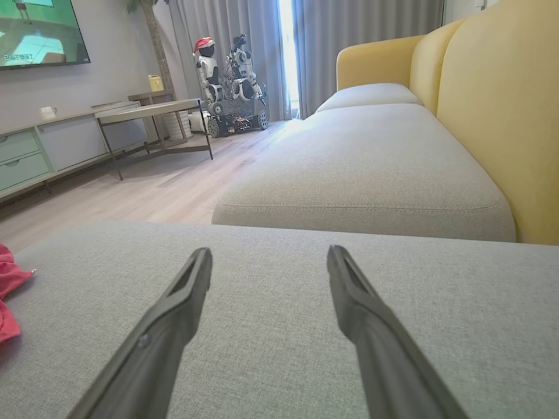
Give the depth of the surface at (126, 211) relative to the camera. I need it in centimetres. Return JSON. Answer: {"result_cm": 154.3}
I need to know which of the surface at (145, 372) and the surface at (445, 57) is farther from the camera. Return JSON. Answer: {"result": "surface at (445, 57)"}
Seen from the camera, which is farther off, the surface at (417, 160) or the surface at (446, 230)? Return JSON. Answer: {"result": "surface at (417, 160)"}
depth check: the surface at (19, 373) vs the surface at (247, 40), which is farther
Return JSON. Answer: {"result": "surface at (247, 40)"}
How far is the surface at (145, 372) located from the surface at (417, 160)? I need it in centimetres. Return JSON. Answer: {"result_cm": 65.1}
